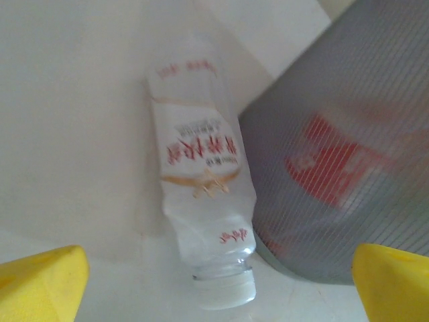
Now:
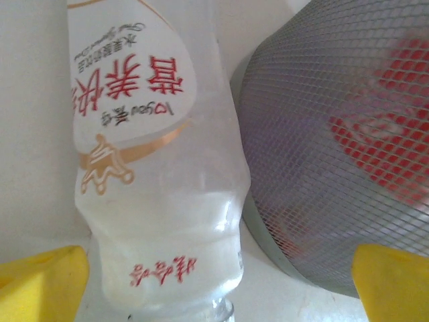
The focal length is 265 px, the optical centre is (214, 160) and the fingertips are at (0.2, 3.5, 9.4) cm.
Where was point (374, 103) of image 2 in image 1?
[303, 147]
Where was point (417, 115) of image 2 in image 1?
[320, 154]
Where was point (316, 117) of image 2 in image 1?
[278, 156]
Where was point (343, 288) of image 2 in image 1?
[321, 278]
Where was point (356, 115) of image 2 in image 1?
[296, 154]
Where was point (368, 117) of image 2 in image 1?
[301, 155]
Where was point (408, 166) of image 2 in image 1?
[322, 182]
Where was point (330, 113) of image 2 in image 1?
[284, 153]
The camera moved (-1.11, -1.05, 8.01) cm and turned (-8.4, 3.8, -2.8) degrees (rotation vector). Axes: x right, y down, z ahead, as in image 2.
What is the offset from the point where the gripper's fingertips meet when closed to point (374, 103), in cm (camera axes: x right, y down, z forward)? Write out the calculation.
Same point in image 1: (303, 147)
Lens distortion: small
Without the rotation = (303, 147) rotated by (8.4, -3.8, 2.8) degrees = (287, 112)
Shift in x = 287 - 374 = -87 px
Pixels from centre = 287 - 214 = 73 px
Depth = (focal length * move right - pixels from centre * move ahead) / shift = (265 * (-1.11) - 73 * 8.01) / (-87) = (-294.15 - 584.73) / (-87) = -878.88 / (-87) = 10.1 cm
Right of the camera = (x - centre x) * depth / focal length = (374 - 214) * 10.1 / 265 = 6.1 cm
Down from the camera = (y - centre y) * depth / focal length = (103 - 160) * 10.1 / 265 = -2.2 cm
From the fingertips = (right, down, depth) - fingertips = (6.1, -2.2, 10.1) - (0.2, 3.5, 9.4) = (5.9, -5.7, 0.7) cm
Between the fingers? no
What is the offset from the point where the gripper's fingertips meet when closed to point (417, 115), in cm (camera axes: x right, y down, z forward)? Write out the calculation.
Same point in image 1: (320, 154)
Lens distortion: small
Without the rotation = (320, 154) rotated by (8.4, -3.8, 2.8) degrees = (302, 120)
Shift in x = 302 - 417 = -115 px
Pixels from centre = 302 - 214 = 88 px
Depth = (focal length * move right - pixels from centre * move ahead) / shift = (265 * (-1.11) - 88 * 8.01) / (-115) = (-294.15 - 704.88) / (-115) = -999.03 / (-115) = 8.7 cm
Right of the camera = (x - centre x) * depth / focal length = (417 - 214) * 8.7 / 265 = 6.7 cm
Down from the camera = (y - centre y) * depth / focal length = (115 - 160) * 8.7 / 265 = -1.5 cm
From the fingertips = (right, down, depth) - fingertips = (6.7, -1.5, 8.7) - (0.2, 3.5, 9.4) = (6.5, -5.0, -0.7) cm
Between the fingers? no
